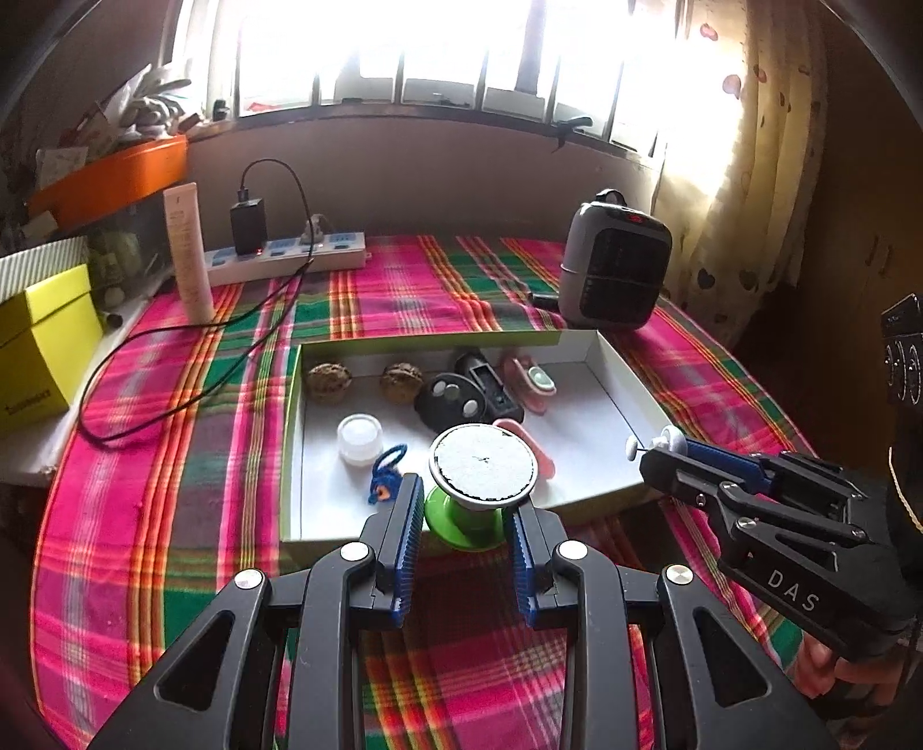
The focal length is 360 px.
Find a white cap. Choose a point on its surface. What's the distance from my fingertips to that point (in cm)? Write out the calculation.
Where the fingertips would meet: at (460, 484), depth ≈ 13.1 cm
White cap: at (359, 439), depth ≈ 19.5 cm
Ahead = object depth - fingertip depth = 19.5 - 13.1 = 6.4 cm
Right of the fingertips ≈ -5.8 cm
Down from the fingertips ≈ -0.8 cm
Distance = sqrt(ahead^2 + right^2 + down^2) = sqrt(6.4^2 + (-5.8)^2 + (-0.8)^2) = 8.7 cm
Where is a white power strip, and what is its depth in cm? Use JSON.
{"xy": [289, 257], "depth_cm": 36.7}
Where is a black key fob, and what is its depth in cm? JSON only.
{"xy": [453, 401], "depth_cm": 22.6}
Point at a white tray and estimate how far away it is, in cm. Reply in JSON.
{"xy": [612, 404], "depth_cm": 27.2}
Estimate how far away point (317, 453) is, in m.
0.20
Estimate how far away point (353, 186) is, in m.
0.50
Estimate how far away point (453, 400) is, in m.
0.23
